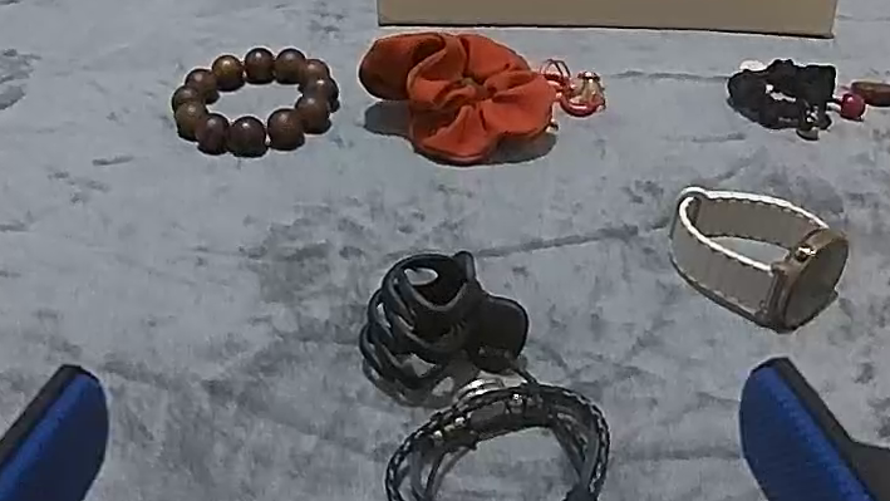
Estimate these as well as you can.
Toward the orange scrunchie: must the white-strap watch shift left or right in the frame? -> left
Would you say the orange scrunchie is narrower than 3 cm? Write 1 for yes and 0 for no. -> 0
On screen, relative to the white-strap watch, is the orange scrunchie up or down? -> up
